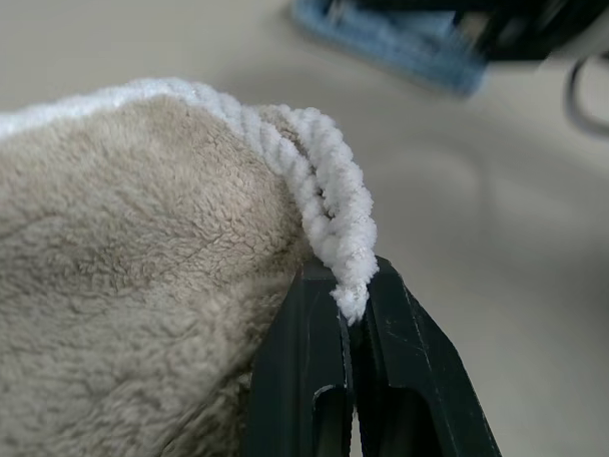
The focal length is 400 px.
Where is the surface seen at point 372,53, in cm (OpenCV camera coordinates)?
(5.3, -13.8, 31.0)

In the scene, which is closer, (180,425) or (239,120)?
(180,425)

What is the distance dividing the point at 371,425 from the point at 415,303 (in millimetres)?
22

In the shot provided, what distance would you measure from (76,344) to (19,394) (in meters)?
0.01

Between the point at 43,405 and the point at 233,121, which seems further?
the point at 233,121

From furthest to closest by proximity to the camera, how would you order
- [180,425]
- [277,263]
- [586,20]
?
[586,20], [277,263], [180,425]

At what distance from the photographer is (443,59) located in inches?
11.65

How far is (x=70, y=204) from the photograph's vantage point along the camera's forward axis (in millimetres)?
82

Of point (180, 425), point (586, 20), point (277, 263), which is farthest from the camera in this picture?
point (586, 20)

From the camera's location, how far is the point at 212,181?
3.82 inches

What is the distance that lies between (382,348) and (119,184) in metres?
0.07

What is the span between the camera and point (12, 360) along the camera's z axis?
6.9cm

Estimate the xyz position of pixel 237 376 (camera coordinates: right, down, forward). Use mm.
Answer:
(-12, 27, 71)

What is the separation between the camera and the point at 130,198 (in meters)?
0.09

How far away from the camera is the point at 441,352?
63 mm

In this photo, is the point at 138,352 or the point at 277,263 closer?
the point at 138,352

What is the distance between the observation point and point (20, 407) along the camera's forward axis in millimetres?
65

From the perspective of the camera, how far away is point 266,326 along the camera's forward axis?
8.0 centimetres

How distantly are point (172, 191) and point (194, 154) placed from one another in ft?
0.04

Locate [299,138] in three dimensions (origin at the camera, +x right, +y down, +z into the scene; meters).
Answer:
(-0.001, -0.024, 0.106)

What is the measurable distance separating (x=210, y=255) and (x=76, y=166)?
0.116 feet

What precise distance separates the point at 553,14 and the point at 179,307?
147mm

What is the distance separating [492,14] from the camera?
133mm
